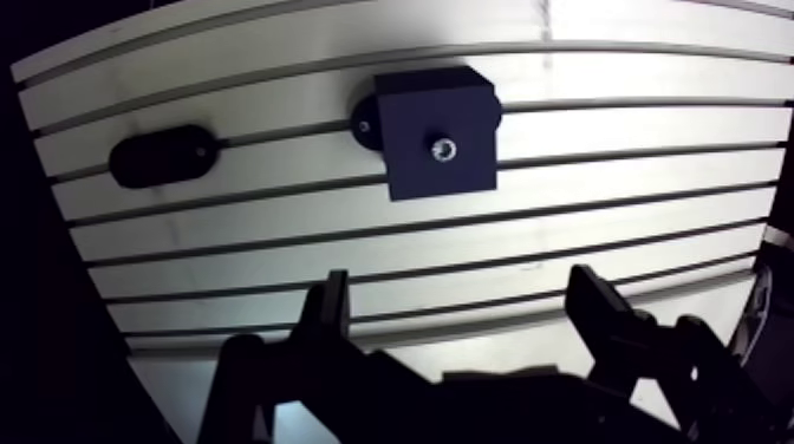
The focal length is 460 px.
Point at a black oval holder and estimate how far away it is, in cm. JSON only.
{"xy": [160, 155], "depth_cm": 34.0}
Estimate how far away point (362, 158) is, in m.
0.367
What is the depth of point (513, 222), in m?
0.402
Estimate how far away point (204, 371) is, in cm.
47.3
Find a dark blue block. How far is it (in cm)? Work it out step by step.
Pixel: (435, 129)
Edge pixels: (381, 138), (498, 125)
Size in the image = √((498 - 381)² + (138 - 125)²) = 118 px
Actual size ≈ 7.7 cm
Depth = focal length × actual size / size in the image = 460 × 7.7 / 118 = 30.0 cm
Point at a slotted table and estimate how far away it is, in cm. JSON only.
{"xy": [473, 236], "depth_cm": 40.8}
